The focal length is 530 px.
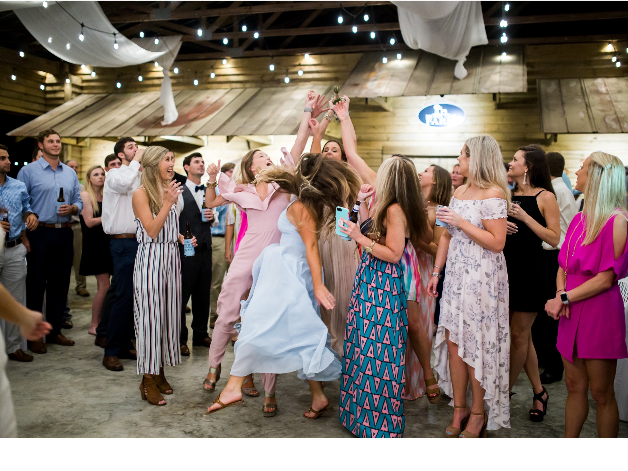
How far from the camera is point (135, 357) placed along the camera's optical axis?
14.8 feet

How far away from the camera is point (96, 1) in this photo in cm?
572

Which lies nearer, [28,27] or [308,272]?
[308,272]

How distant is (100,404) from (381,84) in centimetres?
596

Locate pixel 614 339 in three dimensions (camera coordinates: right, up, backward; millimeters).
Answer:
(1393, -479, -2431)

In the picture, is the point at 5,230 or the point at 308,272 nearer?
the point at 308,272

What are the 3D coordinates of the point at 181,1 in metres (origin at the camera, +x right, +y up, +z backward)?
(-1.88, 3.32, -7.47)

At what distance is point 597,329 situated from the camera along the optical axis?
2.47m

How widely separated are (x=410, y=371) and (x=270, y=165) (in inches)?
65.8

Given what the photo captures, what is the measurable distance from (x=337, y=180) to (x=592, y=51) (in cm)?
719

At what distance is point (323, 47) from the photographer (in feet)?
31.1

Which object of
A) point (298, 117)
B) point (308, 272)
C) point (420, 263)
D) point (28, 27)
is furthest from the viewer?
point (298, 117)

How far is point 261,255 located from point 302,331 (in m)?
0.54

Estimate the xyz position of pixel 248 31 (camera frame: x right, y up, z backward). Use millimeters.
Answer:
(-1070, 3310, -8541)

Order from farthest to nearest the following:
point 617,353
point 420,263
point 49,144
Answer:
point 49,144, point 420,263, point 617,353

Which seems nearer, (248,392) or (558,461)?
(558,461)

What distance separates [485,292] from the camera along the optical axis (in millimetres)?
2853

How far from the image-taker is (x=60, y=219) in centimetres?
470

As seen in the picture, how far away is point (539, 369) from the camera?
13.7 ft

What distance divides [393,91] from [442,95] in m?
0.80

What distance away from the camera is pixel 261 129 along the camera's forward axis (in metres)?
8.03

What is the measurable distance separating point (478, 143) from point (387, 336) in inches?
45.8

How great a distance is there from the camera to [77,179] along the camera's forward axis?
15.6 ft
